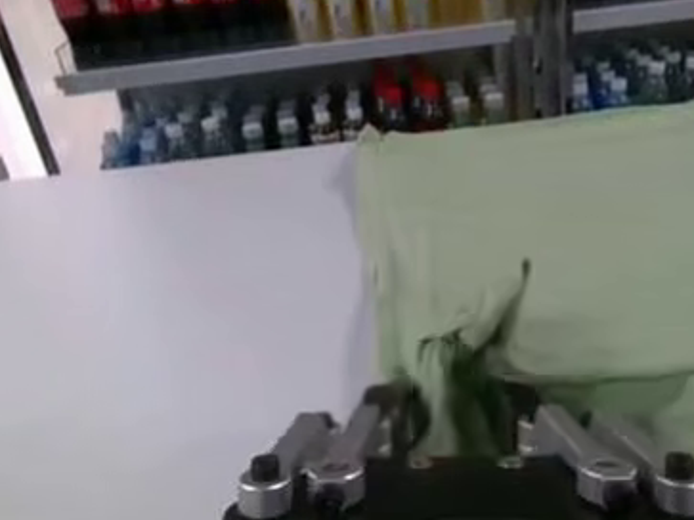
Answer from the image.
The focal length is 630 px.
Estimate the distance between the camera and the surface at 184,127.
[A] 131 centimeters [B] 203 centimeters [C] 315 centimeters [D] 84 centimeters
A
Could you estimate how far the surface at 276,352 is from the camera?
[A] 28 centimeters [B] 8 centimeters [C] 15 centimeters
A
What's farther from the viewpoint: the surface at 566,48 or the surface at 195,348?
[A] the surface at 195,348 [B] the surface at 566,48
B
